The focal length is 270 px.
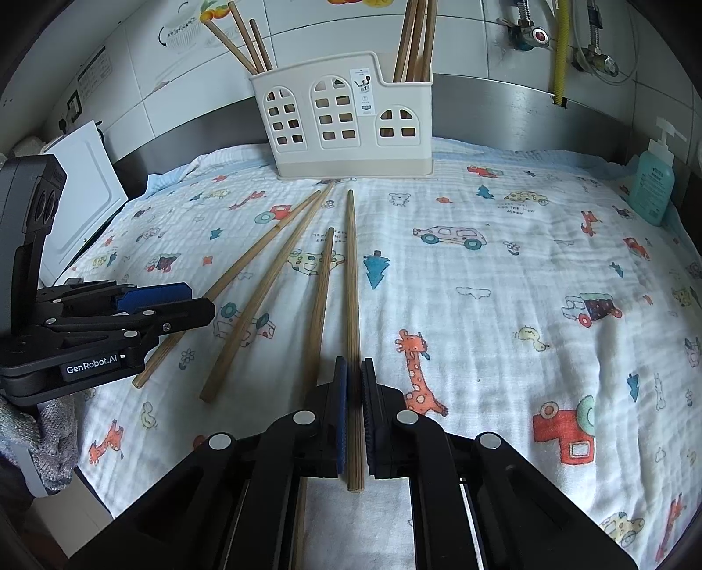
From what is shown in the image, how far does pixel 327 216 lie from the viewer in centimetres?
22.7

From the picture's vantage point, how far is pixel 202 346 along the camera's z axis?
0.153m

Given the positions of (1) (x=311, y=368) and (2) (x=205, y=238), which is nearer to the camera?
(1) (x=311, y=368)

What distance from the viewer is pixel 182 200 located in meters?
0.343

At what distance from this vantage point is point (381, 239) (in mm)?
194

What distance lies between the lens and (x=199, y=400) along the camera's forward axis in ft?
0.418

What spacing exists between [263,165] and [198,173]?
6.26 inches

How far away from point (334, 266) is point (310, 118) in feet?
0.588

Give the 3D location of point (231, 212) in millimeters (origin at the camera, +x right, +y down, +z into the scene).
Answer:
(-130, -94, 266)

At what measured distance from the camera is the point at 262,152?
14.96 inches

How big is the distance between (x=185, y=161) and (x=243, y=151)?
168 millimetres

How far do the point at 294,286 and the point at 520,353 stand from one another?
142 millimetres

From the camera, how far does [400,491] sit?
0.089 metres

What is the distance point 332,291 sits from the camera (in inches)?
6.55

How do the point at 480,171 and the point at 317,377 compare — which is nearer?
the point at 317,377

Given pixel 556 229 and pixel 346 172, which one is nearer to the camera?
pixel 556 229

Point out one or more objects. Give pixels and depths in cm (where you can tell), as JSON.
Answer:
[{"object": "holder", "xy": [342, 119], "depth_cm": 22.9}, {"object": "white board", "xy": [84, 197]}]

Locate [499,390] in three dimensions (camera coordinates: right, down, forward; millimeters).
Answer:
(72, 44, 111)
